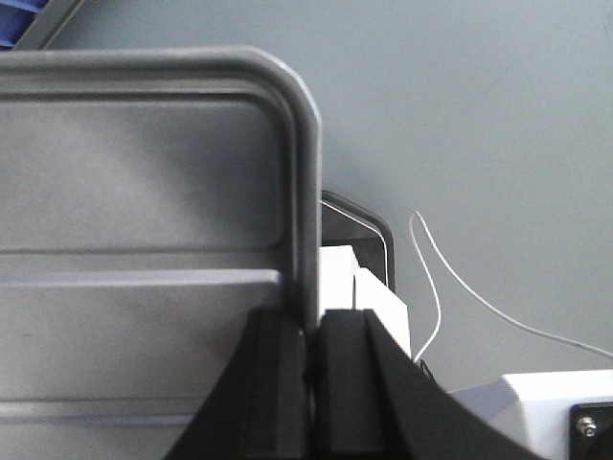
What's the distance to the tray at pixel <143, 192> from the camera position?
115 millimeters from the camera.

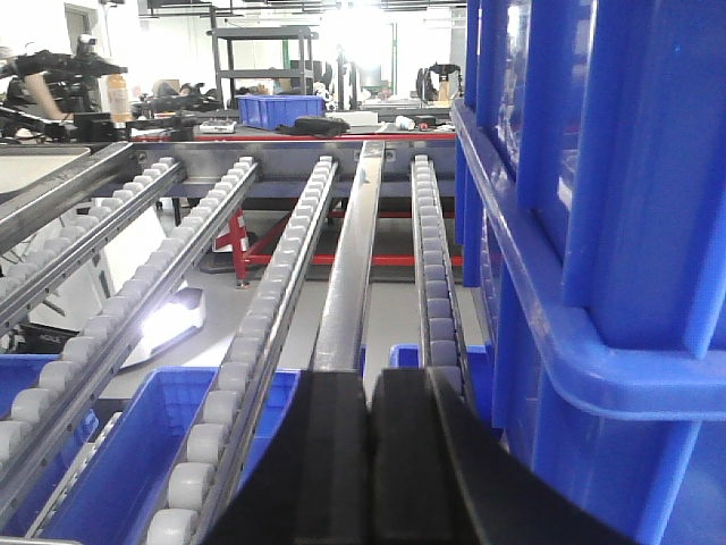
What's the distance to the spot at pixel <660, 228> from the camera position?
189 millimeters from the camera.

